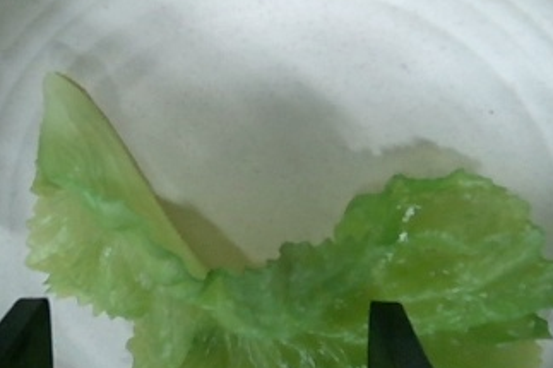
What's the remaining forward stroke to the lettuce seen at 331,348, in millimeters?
9 mm
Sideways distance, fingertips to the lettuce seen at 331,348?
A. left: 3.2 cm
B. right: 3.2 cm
B
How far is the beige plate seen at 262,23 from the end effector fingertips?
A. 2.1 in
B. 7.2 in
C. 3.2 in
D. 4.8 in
C
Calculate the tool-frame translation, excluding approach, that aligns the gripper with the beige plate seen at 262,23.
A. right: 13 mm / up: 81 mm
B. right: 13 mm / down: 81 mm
A
